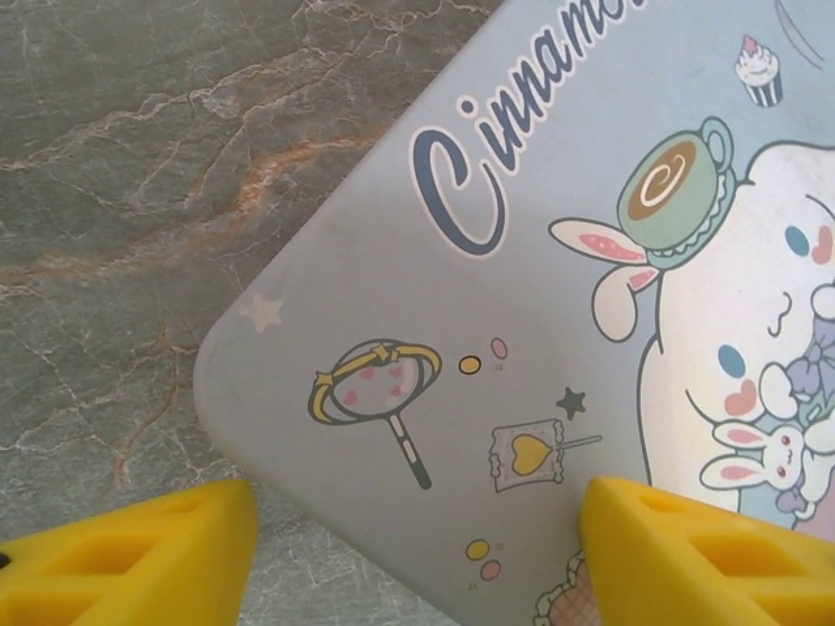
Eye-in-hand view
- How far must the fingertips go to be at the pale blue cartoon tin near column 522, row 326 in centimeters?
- The gap is 3.7 cm.
